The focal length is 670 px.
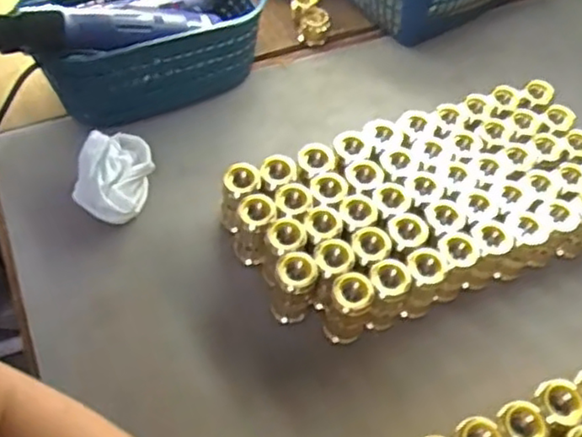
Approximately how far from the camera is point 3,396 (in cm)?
34.4

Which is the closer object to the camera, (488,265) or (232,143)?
(488,265)

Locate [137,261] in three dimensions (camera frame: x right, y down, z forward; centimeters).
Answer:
(-13.1, 3.6, 57.8)

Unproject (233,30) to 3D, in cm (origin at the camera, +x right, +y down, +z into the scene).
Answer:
(-5.4, -17.5, 62.1)

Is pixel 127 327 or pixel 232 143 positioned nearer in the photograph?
pixel 127 327

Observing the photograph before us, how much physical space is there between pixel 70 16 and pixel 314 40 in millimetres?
267

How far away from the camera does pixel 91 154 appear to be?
57.1cm

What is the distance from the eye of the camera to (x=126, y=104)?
0.638 metres

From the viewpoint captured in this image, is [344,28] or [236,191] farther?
[344,28]

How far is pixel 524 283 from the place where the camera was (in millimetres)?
592

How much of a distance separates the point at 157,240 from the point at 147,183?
0.171ft

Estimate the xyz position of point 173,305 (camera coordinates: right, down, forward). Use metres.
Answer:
(-0.097, 0.072, 0.560)

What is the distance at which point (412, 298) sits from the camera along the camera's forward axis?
0.536 meters

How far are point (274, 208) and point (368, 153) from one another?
0.103 m

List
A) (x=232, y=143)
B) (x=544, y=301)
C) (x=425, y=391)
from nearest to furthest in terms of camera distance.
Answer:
(x=425, y=391), (x=544, y=301), (x=232, y=143)

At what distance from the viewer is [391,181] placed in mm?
568

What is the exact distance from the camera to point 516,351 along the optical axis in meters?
0.557

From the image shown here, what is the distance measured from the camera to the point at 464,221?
552 mm

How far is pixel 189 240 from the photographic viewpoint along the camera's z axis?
59.1cm

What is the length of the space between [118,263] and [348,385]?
8.51 inches

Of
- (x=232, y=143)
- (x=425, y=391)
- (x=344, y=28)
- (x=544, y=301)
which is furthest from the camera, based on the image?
(x=344, y=28)

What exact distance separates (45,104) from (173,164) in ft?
0.671

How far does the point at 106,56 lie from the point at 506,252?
0.378 meters
